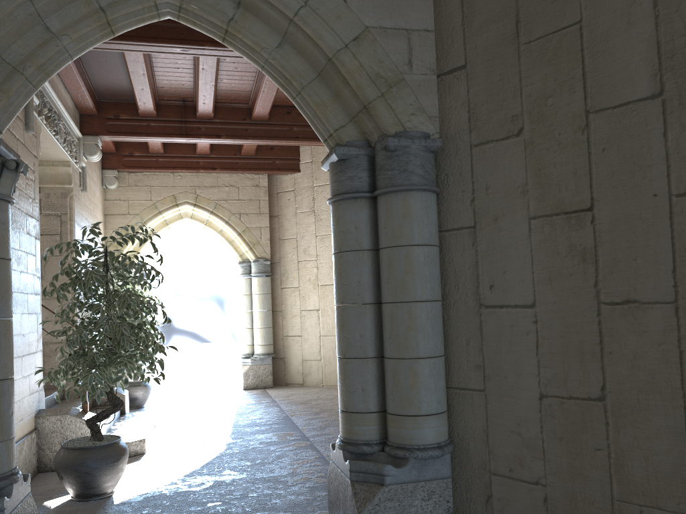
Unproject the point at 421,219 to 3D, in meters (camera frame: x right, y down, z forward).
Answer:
(0.32, -0.27, 2.45)

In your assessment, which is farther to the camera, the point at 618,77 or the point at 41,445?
the point at 41,445

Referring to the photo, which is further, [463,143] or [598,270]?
[463,143]

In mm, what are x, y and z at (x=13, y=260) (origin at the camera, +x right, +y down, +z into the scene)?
(-2064, -154, 3721)

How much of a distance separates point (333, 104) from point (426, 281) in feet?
2.85

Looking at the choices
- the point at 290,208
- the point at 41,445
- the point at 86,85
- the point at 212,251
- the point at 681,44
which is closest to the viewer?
the point at 681,44

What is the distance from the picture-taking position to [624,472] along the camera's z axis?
203 centimetres

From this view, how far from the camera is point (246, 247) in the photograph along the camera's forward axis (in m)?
8.08

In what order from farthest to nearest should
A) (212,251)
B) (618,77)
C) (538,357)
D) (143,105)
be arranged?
(212,251), (143,105), (538,357), (618,77)

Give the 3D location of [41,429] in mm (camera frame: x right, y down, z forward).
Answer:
(-2071, 996, 4081)

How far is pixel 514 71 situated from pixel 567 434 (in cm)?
141

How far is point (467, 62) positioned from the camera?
249 cm

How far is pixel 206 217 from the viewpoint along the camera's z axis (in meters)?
8.08

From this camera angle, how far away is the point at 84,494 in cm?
337

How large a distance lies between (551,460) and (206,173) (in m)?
6.67

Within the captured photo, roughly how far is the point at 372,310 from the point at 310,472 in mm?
1685

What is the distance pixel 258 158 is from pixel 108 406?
3912mm

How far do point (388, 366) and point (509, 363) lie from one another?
0.49 meters

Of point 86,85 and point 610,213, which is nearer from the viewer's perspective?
point 610,213

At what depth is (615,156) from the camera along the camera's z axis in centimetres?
205

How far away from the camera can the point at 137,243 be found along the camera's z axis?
7883 mm

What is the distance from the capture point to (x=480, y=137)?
2.45 metres

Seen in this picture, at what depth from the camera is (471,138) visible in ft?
8.15
